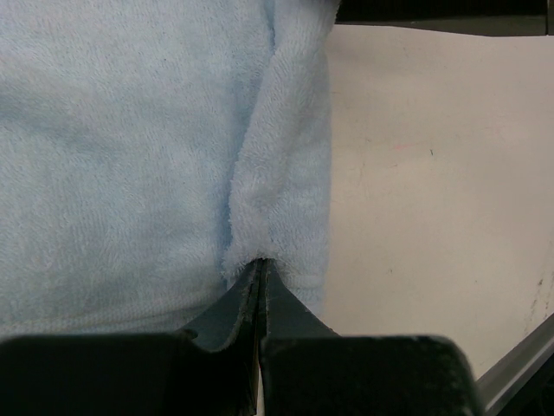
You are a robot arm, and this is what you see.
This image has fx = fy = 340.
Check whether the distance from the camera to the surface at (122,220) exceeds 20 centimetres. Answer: No.
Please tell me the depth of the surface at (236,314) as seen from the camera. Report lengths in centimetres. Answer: 8.8 centimetres or so.
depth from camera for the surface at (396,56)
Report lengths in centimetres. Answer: It's 23.9 centimetres away.
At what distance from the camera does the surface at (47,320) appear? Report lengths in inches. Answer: Maybe 4.4 inches.
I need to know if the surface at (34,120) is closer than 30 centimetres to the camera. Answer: Yes.
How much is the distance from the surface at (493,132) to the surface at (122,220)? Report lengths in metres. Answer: Best guess: 0.303 metres.
